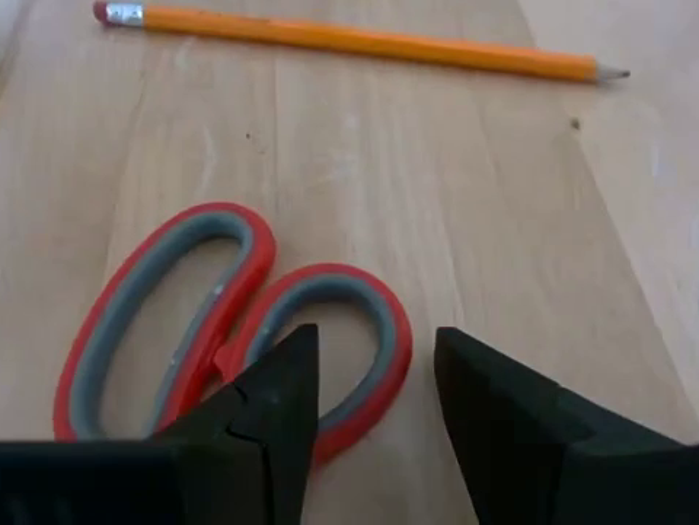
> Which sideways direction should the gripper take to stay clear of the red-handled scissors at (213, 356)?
right
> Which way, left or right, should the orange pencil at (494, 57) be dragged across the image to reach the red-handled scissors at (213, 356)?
left
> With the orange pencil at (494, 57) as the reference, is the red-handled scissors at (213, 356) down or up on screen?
down
